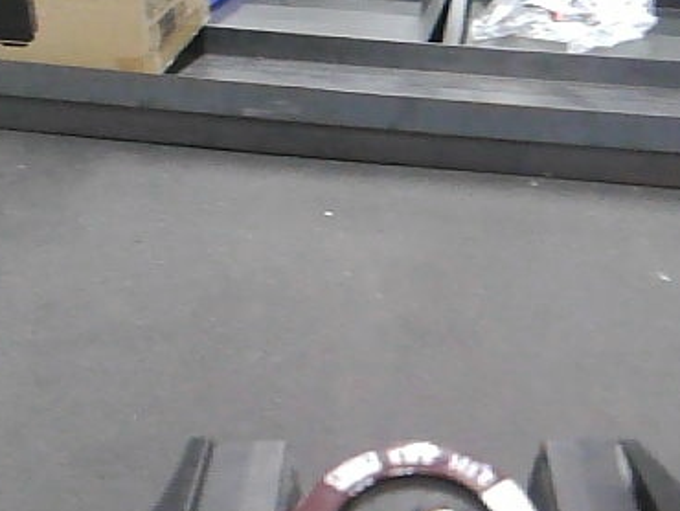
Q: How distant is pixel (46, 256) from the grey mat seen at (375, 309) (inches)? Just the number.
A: 10.9
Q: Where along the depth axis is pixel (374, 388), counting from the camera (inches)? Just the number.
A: 24.4
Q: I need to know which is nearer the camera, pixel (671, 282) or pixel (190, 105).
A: pixel (671, 282)
